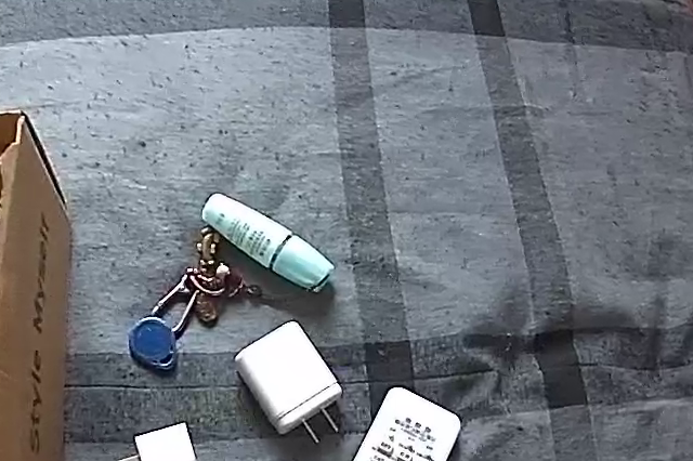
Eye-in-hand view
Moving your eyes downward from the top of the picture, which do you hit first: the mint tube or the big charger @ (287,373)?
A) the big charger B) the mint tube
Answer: B)
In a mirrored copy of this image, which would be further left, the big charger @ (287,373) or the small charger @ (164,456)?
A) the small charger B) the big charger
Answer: B)
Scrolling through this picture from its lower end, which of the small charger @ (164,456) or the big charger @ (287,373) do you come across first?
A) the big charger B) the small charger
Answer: B)
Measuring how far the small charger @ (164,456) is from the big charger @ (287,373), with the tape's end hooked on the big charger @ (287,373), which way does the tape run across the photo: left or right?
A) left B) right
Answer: A)
